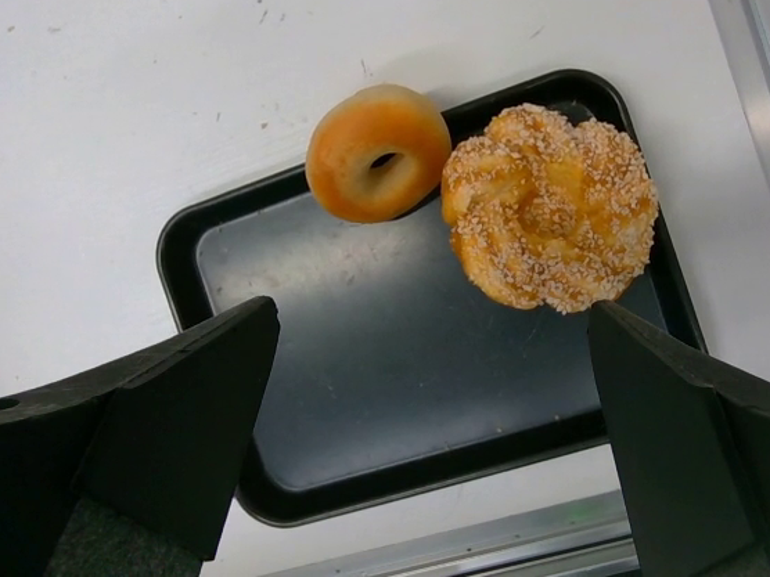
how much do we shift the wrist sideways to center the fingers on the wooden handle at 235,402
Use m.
The camera can't see the wooden handle from here.
Is a black tray in the frame? True or false?
True.
